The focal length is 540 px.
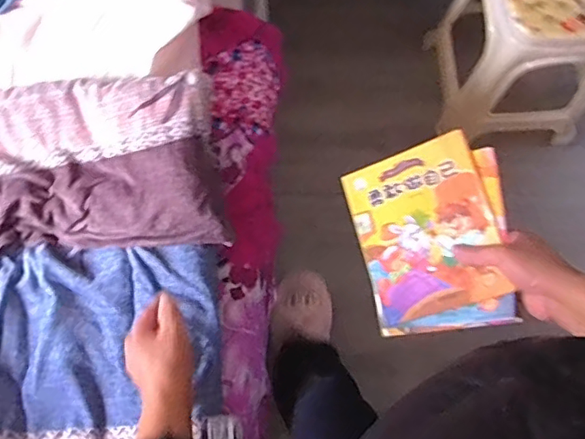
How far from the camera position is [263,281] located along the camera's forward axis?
1021mm

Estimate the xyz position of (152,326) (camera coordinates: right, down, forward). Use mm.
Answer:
(-149, 113, 583)

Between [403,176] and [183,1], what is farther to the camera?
[183,1]

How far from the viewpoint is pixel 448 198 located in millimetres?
623

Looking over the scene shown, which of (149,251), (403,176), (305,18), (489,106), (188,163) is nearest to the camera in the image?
(403,176)

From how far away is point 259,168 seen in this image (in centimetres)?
105.4

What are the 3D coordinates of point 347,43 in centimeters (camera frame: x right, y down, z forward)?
(16.2, -51.7, 157.4)

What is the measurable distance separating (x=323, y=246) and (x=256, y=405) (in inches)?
22.55

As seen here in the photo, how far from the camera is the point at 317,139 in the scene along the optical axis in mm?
1528

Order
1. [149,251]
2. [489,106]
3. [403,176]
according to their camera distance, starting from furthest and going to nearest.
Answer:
1. [489,106]
2. [149,251]
3. [403,176]

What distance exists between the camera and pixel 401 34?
159.4 centimetres

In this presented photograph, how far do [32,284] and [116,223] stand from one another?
0.19 metres

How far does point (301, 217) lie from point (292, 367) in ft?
1.46

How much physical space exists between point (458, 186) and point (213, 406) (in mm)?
528

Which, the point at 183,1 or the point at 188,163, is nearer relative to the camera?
the point at 188,163

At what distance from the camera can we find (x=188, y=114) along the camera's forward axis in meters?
0.83

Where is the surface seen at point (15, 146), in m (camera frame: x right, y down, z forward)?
(-0.445, -0.118, 0.870)

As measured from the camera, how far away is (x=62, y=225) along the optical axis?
92.1 cm

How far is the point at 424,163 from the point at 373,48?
104.5 centimetres

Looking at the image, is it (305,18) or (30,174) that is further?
(305,18)

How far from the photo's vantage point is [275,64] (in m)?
1.16

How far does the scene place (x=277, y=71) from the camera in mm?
1169

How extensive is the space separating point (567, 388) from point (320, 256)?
1.18m
